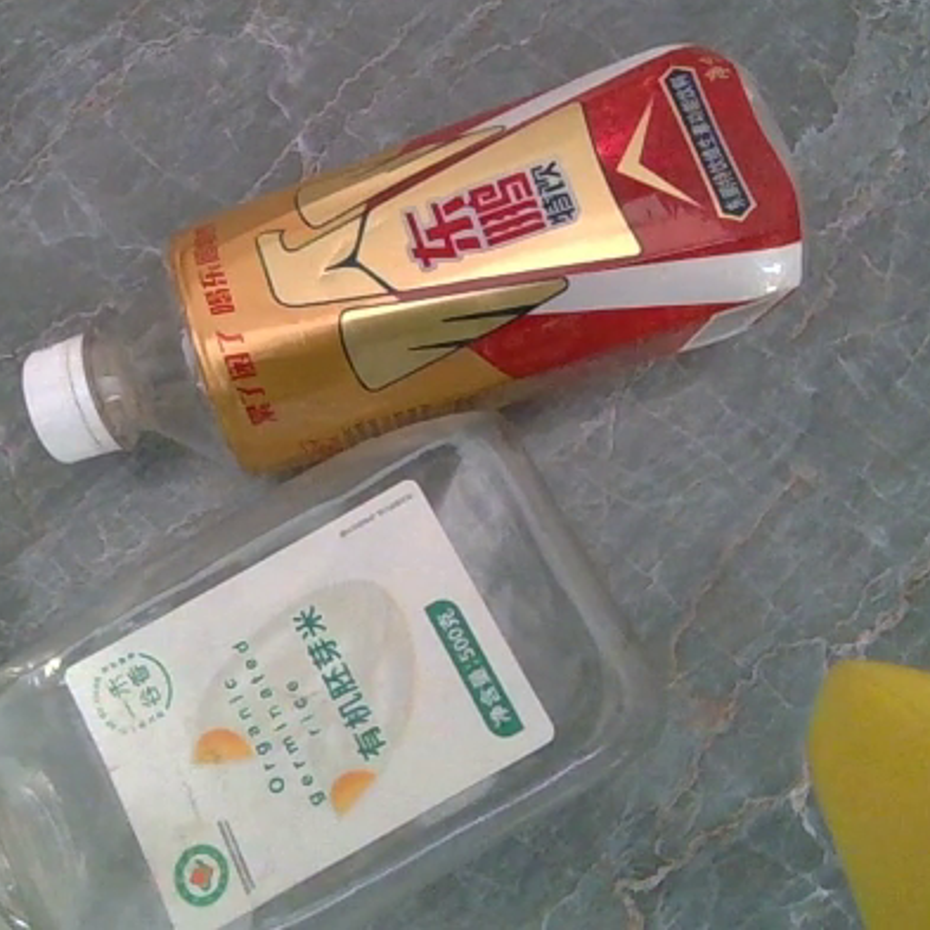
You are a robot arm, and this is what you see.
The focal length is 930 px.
<question>Facing the camera, which way do I nudge the red-and-gold bottle seen at (483, 268) so it gets nearer the white-label bottle seen at (296, 720), my right or left?</question>
<answer>right</answer>
<question>In a mirror-image copy of this photo, is the white-label bottle seen at (296, 720) to the left or right of the red-and-gold bottle seen at (483, 268)?</question>
<answer>right</answer>
